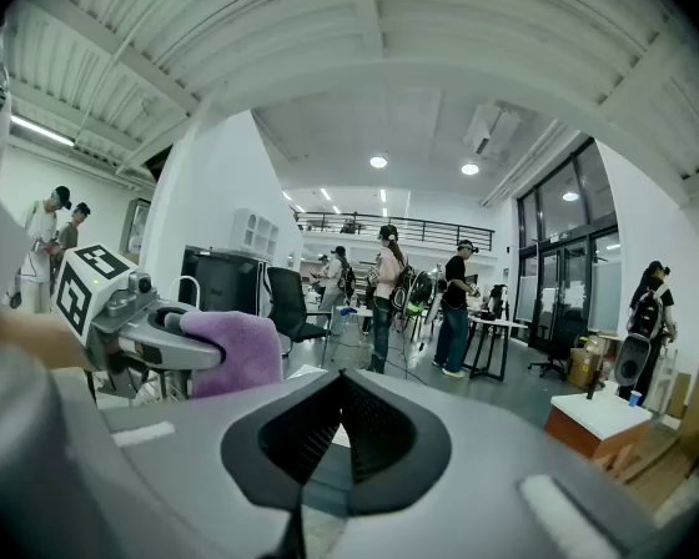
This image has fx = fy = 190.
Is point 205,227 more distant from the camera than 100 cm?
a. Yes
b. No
a. Yes
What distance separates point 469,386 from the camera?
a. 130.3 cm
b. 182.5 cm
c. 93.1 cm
b. 182.5 cm
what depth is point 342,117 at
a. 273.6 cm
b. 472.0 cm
b. 472.0 cm
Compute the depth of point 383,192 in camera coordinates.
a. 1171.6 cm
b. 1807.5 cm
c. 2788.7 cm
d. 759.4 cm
d. 759.4 cm
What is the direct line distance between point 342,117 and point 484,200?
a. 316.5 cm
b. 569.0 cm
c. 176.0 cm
b. 569.0 cm
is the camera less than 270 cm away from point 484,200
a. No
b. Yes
a. No
